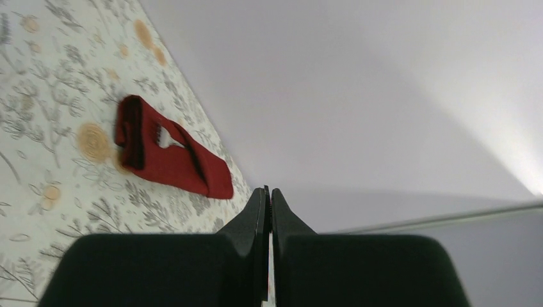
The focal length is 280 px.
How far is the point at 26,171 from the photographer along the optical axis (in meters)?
0.200

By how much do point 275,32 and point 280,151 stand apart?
0.983 feet

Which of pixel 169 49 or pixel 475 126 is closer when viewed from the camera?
pixel 169 49

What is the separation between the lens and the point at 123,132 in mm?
297

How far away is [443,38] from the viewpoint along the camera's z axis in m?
0.445

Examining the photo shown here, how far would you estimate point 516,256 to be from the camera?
2.901 ft

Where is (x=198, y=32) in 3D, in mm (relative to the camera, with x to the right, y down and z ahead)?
(-116, -195, 430)

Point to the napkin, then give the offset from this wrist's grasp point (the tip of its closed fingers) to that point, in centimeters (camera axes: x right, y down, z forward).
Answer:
(182, 165), offset (-12.4, -0.6, 23.5)

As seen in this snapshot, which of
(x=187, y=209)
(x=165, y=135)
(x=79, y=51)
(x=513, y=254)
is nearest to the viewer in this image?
(x=79, y=51)

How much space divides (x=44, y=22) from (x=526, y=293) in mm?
1244

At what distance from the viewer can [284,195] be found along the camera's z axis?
0.833m

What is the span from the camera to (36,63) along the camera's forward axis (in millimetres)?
224

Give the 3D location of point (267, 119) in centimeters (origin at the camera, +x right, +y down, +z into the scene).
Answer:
(-1.0, -7.9, 58.3)

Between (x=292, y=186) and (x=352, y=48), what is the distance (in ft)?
1.428

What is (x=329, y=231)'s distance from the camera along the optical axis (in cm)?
106.4

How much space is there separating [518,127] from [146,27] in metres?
0.783

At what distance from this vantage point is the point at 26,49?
218mm

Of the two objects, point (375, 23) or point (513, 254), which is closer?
point (375, 23)
